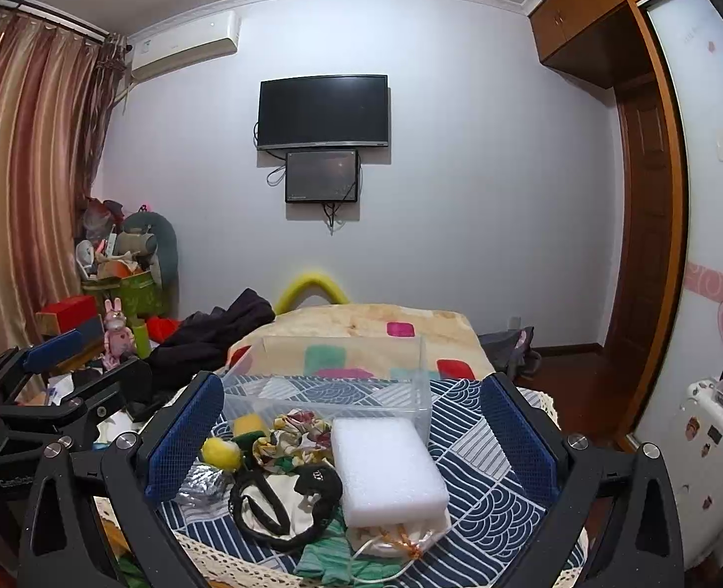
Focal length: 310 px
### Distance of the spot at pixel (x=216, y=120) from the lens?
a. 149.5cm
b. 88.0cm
a. 149.5cm

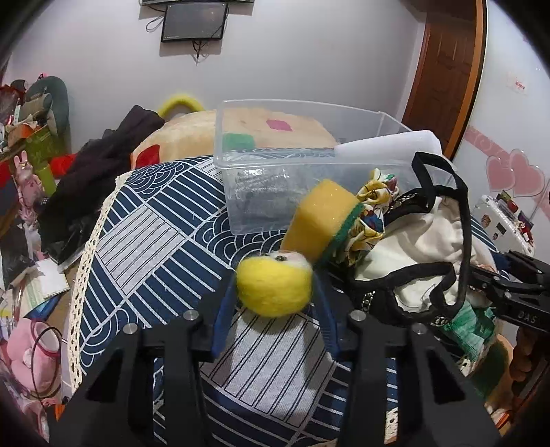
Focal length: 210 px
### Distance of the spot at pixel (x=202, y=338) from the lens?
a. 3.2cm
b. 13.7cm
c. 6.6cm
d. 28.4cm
c. 6.6cm

